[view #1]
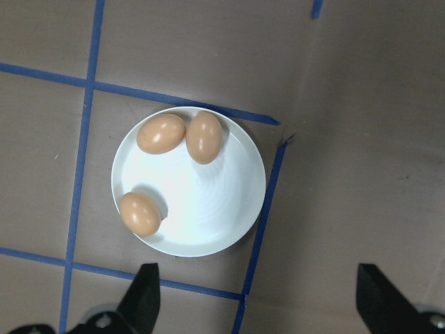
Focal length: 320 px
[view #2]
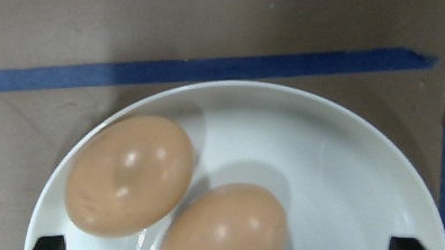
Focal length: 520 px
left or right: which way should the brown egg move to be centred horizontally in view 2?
Right

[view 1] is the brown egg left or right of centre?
Left

